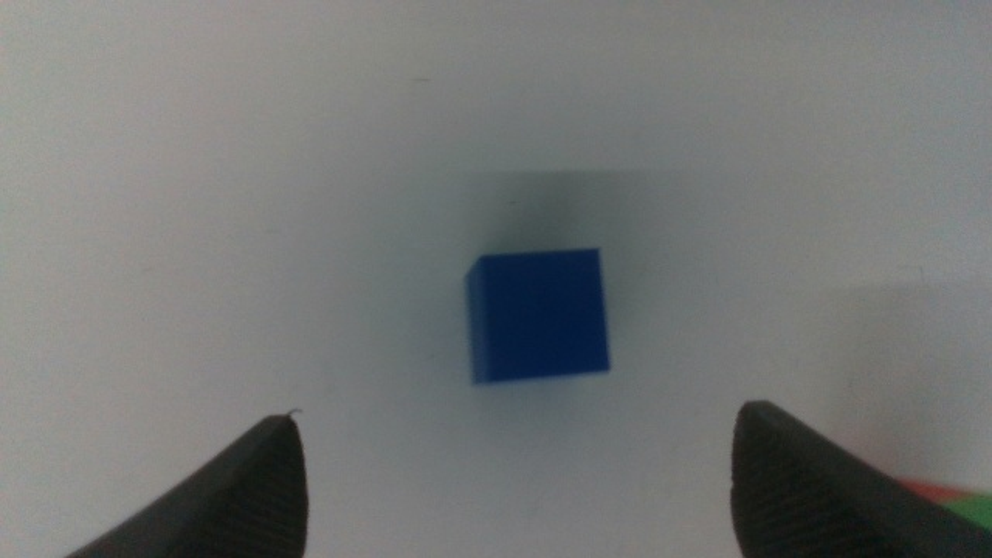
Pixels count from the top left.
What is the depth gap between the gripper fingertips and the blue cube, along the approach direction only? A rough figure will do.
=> About 6 inches
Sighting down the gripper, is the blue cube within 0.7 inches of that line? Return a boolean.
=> False
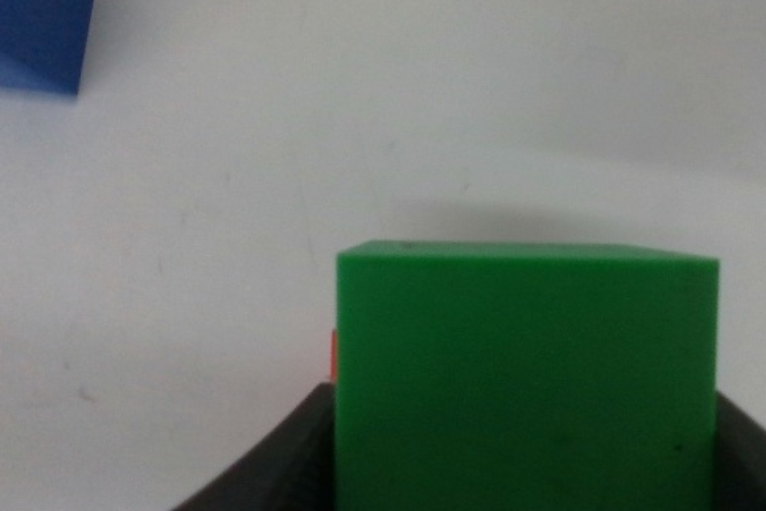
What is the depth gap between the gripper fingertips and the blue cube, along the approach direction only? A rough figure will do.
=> About 5 inches
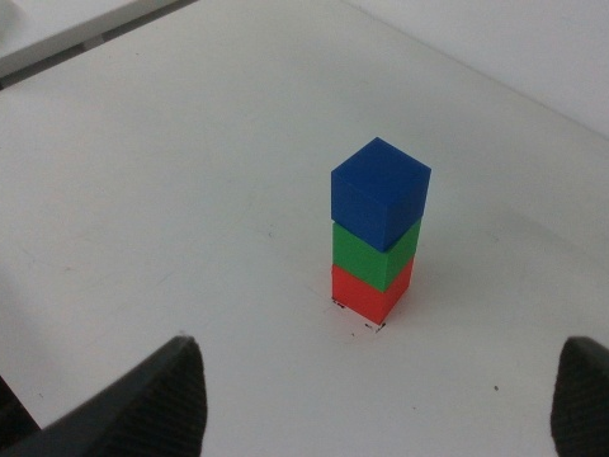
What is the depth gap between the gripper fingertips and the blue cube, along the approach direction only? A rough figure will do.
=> About 11 inches
